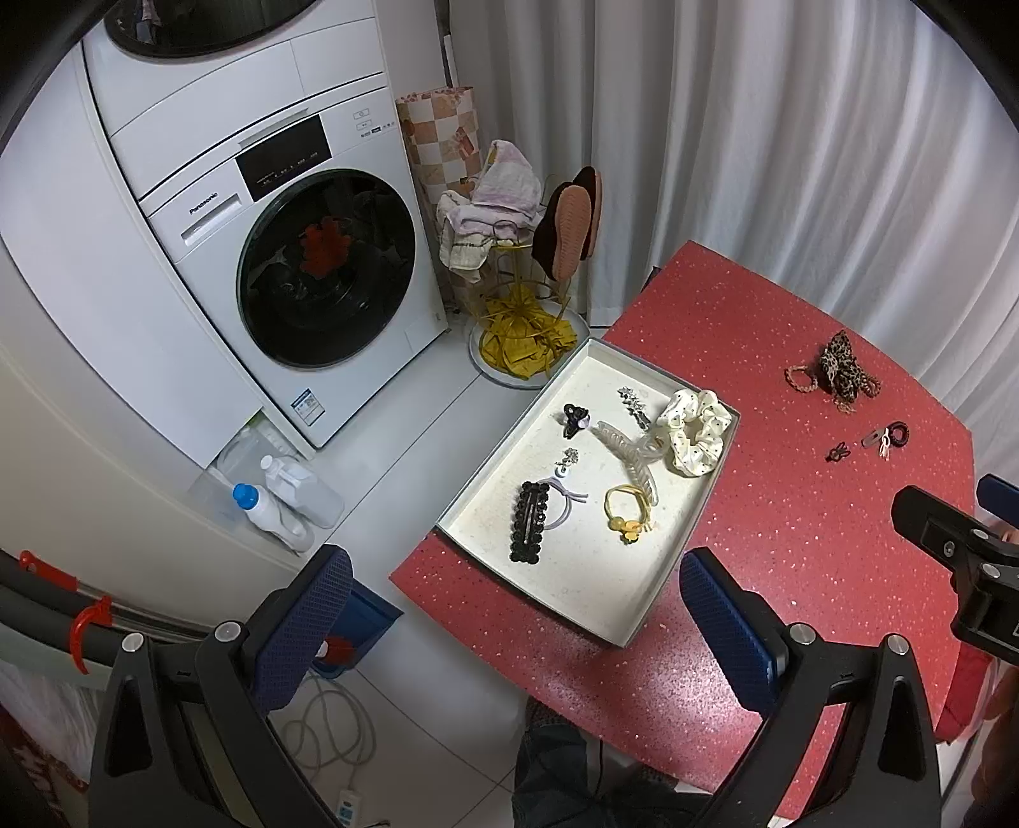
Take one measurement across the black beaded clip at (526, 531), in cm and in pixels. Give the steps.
Physical size ~ 8.0 cm
Edge pixels: (522, 562), (535, 482)
Size in the image = sqrt((535 - 522)**2 + (562 - 482)**2) = 81 px
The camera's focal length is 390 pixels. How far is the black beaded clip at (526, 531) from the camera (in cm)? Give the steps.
Depth = focal length * physical size / size in the image = 390 * 8.0 / 81 = 38.5 cm
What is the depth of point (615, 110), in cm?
65.9
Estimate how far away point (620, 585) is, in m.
0.351
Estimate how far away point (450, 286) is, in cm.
129.4
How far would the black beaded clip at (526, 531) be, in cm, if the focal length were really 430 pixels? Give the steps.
Depth = focal length * physical size / size in the image = 430 * 8.0 / 81 = 42.5 cm
